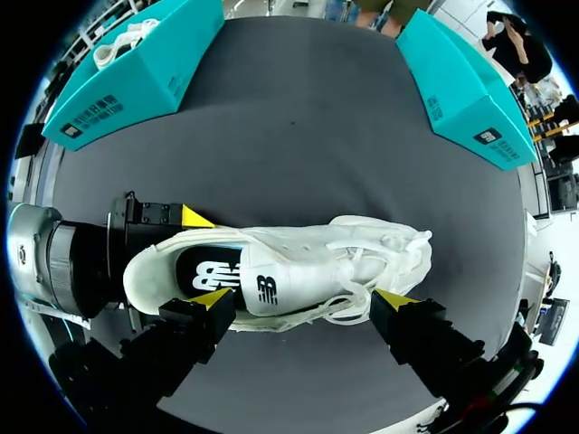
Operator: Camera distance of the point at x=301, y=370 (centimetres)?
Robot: ~20.2 centimetres
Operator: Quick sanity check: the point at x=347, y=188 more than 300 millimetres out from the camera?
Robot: no
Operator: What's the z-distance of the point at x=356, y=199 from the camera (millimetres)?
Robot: ~223 millimetres
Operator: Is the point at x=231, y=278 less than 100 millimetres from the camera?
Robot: no
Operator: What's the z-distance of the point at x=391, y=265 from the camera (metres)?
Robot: ~0.159 metres
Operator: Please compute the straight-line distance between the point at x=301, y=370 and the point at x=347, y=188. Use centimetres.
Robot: ~25.0 centimetres
